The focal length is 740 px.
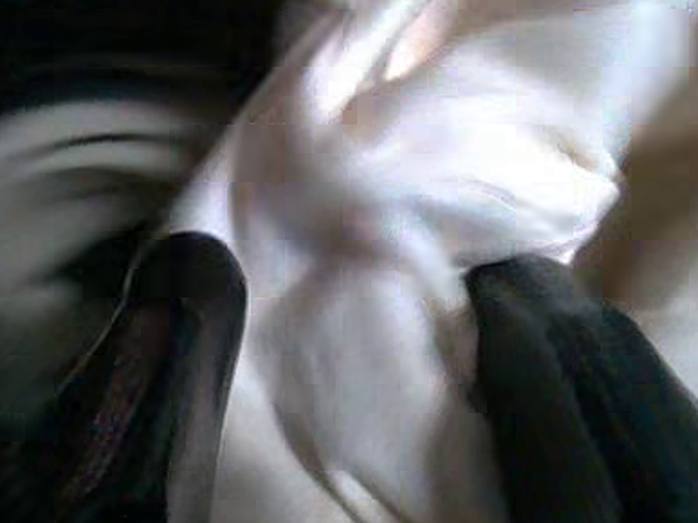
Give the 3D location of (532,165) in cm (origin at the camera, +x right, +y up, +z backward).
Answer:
(2.3, 1.2, -9.3)

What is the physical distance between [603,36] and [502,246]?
30mm

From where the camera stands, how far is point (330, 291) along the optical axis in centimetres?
9.6

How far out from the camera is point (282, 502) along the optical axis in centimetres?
9.0

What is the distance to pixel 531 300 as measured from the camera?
3.30 inches

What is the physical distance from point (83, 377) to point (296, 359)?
0.109 ft

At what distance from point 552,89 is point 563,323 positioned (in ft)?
0.107

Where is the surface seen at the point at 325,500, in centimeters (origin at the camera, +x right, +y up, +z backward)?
(-0.3, -2.9, -9.0)

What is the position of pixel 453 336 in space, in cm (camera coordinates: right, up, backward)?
(1.2, -0.9, -9.1)

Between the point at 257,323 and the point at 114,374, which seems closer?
the point at 114,374

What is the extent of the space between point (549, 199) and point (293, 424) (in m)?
0.043

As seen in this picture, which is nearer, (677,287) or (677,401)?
(677,401)

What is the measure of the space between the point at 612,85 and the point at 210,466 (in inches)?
2.60

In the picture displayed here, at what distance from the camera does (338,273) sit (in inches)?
3.79

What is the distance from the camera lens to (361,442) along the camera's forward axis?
8.9 cm

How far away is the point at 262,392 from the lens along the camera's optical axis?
0.318 ft

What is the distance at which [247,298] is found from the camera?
100mm

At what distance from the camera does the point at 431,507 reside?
0.086 metres

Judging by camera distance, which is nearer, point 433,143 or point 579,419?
point 579,419

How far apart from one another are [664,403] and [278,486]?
46 mm

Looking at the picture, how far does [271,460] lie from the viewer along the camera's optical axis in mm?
93
